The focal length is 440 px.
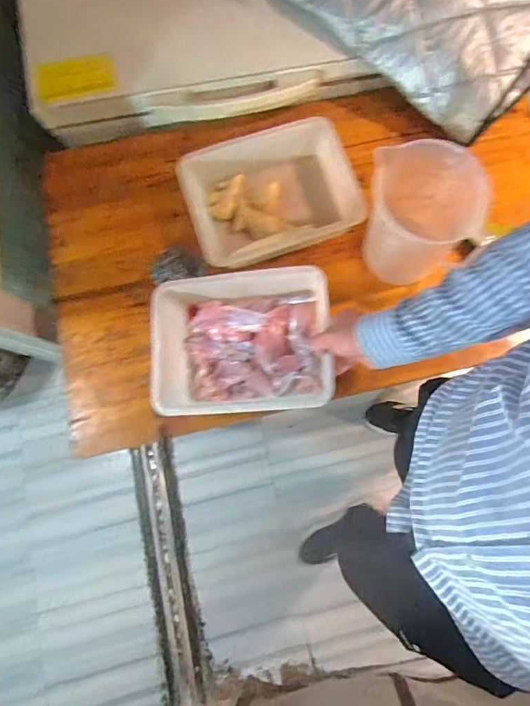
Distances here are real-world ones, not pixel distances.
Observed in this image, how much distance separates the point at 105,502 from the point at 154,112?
3.929 ft

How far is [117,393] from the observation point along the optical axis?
79.3cm

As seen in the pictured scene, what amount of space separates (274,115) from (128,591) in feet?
4.627

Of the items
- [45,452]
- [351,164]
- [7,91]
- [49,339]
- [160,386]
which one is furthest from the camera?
[45,452]

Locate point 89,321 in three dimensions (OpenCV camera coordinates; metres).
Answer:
(-0.304, -0.058, 0.811)

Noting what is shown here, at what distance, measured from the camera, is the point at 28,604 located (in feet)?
4.650

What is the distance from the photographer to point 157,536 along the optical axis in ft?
4.819

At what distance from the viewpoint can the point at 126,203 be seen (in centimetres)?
85.5

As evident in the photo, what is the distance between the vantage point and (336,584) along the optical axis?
1402mm

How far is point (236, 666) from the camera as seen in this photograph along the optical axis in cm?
138.7

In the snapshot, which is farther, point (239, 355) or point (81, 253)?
point (81, 253)

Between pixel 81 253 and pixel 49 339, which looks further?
pixel 49 339

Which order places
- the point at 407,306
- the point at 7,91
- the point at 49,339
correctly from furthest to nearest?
the point at 7,91, the point at 49,339, the point at 407,306

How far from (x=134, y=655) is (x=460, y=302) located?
147.4 cm

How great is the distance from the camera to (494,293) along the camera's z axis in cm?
45.7

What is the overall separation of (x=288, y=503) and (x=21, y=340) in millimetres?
944

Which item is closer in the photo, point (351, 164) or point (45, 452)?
point (351, 164)

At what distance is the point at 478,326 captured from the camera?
1.592 feet

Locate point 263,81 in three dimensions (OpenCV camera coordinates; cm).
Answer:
(0.1, -49.4, 77.8)

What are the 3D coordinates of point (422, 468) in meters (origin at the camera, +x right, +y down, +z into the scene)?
(0.202, 0.145, 0.543)

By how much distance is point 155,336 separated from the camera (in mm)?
738

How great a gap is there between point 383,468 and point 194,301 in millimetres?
943

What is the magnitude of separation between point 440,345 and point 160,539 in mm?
1236
